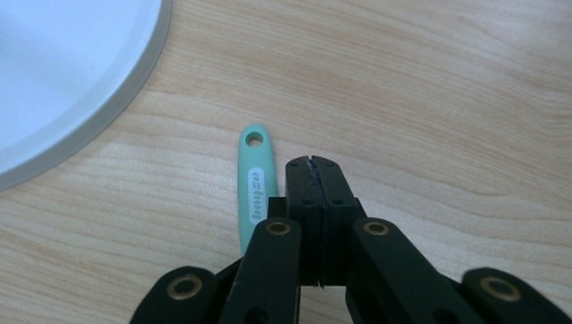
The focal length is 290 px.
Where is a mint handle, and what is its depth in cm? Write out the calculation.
Location: (254, 184)
Edge pixels: (238, 189), (277, 189)
Apparent size = 277 − 238 = 39 px
Real size ≈ 1.7 cm
Depth = focal length × real size ÷ apparent size = 290 × 1.7 ÷ 39 = 12.6 cm
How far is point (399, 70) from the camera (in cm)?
15.3
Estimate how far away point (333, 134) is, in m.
0.142
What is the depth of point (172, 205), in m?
0.132
